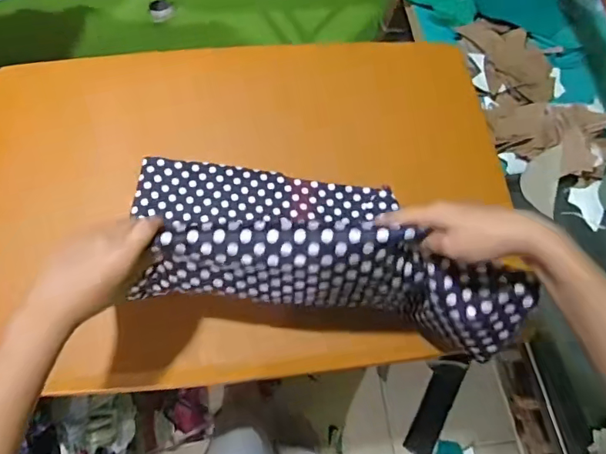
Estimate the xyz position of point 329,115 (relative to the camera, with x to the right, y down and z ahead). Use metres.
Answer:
(0.044, -0.194, 0.813)

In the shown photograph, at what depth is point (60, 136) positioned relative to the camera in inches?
27.30

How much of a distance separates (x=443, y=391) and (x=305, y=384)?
0.348 meters

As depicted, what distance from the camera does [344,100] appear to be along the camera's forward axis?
0.797 metres

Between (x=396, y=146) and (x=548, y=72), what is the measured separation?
0.356 meters

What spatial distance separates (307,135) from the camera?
0.832 metres

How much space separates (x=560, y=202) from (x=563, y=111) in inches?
6.36

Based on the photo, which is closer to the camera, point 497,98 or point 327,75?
point 327,75

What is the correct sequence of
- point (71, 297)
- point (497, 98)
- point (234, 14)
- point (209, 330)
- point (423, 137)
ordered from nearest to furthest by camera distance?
point (71, 297) → point (209, 330) → point (423, 137) → point (497, 98) → point (234, 14)

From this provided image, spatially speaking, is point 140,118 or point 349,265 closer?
point 349,265

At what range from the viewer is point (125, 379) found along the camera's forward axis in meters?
0.570

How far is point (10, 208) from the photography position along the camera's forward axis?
2.094 feet

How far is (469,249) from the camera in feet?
1.365

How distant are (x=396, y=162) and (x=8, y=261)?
598mm

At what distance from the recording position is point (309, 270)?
17.97 inches

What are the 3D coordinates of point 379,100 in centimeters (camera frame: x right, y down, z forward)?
(12.1, -20.8, 77.6)

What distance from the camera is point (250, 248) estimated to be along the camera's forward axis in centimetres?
43.6

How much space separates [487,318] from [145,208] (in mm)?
427

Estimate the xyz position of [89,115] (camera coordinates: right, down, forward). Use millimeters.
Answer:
(-337, -176, 719)

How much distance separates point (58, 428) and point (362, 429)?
80.4cm

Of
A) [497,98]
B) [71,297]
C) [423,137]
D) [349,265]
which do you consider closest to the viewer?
[71,297]

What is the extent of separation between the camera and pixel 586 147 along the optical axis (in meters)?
0.792

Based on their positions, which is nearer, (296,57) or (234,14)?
(296,57)
